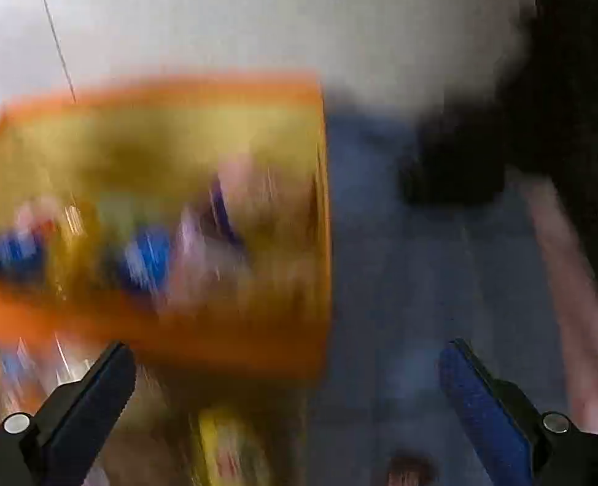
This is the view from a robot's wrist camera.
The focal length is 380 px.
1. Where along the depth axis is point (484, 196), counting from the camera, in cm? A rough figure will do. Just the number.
36
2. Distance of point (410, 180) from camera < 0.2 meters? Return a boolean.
False
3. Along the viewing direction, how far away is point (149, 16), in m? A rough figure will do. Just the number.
0.31
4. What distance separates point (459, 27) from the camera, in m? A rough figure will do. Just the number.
0.31
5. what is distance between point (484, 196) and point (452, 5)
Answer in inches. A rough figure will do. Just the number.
8
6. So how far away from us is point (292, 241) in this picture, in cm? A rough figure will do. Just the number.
32
